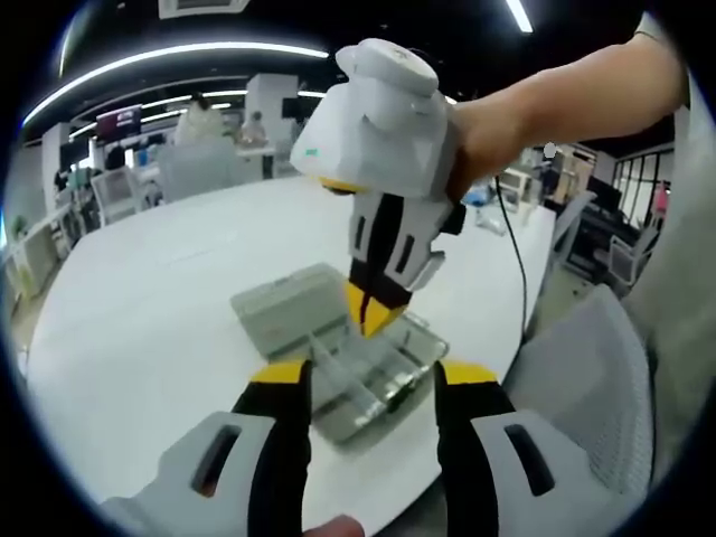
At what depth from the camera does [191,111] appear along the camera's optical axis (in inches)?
57.51

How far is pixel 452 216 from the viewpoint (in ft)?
0.444

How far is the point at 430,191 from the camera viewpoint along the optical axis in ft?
0.371

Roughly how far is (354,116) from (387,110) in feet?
0.053

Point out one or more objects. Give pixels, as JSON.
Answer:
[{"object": "white tabletop", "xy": [145, 302]}, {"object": "clear compartment box", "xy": [356, 375]}]

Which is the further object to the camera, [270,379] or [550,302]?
[550,302]

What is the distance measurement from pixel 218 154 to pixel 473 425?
1.427 metres

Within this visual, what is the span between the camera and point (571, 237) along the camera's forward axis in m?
2.008

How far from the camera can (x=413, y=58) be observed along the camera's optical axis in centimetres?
6.9

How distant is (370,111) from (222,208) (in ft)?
2.680

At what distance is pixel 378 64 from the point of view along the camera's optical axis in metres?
0.063

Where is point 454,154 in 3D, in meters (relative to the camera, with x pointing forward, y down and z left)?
(0.118, -0.059, -0.048)

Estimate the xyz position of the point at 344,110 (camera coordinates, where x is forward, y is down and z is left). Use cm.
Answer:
(8.5, -6.3, 1.0)

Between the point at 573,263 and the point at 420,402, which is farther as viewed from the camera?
the point at 573,263

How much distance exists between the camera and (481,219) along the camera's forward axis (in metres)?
0.737

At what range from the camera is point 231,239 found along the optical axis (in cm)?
50.7

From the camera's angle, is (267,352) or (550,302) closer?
(267,352)

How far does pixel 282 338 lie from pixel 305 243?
30.6 centimetres
